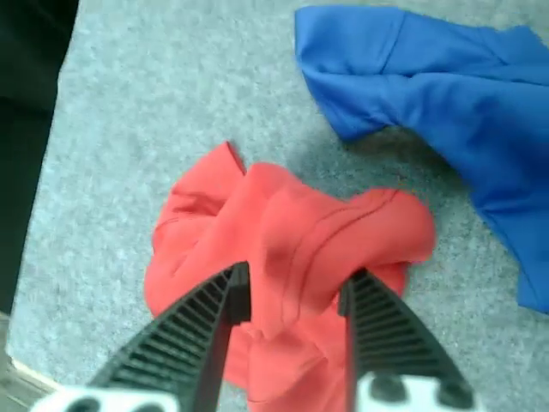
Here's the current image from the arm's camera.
I'm trying to figure out if the surface at column 5, row 69 or the surface at column 503, row 372 is closer to the camera. Which? -> the surface at column 503, row 372
the depth at the surface at column 45, row 184? -> 376 mm
If you measured from the camera, would the surface at column 180, row 371 or the surface at column 468, row 256 be closer? -> the surface at column 180, row 371
